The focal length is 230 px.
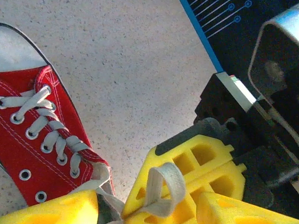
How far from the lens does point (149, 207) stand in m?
0.107

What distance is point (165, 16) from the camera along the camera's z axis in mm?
523

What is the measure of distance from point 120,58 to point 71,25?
0.084 m

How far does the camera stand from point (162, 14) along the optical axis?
1.705ft

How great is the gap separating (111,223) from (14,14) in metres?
0.244

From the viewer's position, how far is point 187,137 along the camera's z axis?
0.123 meters

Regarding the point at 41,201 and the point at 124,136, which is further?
the point at 124,136

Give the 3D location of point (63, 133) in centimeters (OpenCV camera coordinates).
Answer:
(-7.0, 1.7, 18.1)

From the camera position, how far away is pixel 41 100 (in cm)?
18.7

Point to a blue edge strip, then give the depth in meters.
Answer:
(194, 22), 0.665 meters

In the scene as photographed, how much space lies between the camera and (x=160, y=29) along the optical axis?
0.484 metres

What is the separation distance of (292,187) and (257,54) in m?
0.080

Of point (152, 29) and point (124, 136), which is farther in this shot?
point (152, 29)

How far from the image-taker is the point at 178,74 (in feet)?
1.551

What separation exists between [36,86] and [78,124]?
2.01 inches

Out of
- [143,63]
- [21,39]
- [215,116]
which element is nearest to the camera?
[215,116]

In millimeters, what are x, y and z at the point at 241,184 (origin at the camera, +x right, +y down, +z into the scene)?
(44, 35, 109)

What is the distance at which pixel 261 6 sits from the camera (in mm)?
604
